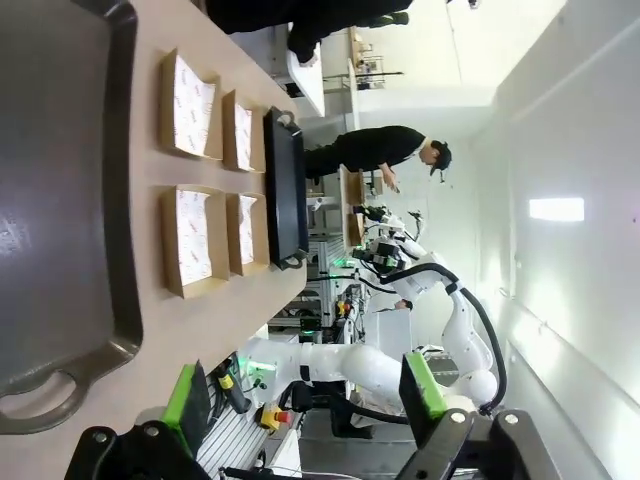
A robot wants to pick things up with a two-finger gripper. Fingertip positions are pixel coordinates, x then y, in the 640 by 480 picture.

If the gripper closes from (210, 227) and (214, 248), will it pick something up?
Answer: No

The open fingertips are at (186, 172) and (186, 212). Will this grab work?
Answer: Yes

